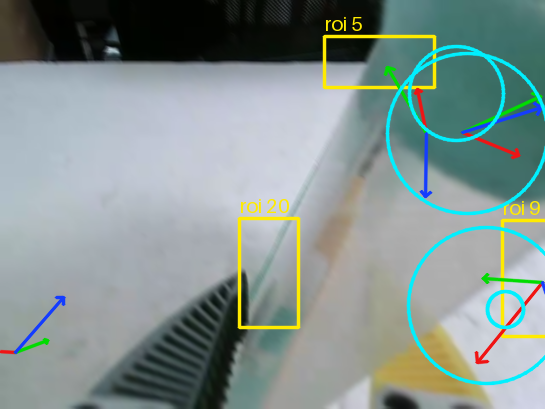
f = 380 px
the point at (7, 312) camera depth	22.6cm
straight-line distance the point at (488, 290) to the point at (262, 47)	45.9cm
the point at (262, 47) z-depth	58.1cm
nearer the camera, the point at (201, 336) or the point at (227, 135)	The point at (201, 336)
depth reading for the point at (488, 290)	27.7cm
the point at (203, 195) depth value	30.5cm
